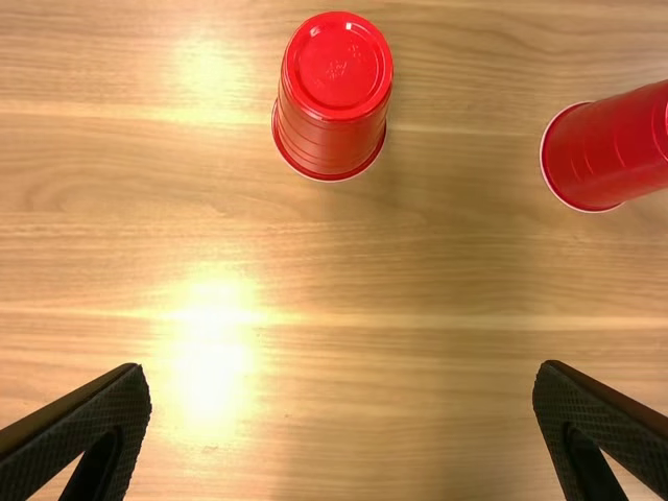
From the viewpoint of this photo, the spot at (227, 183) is 33.3 cm away.
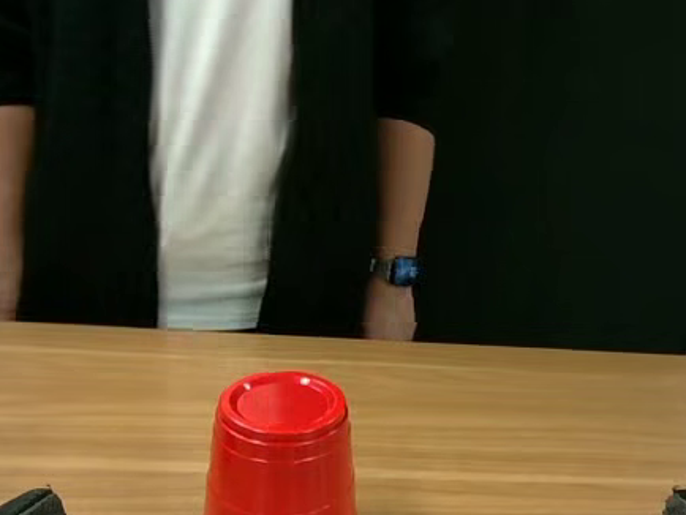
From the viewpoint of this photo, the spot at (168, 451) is 43.7 cm away.
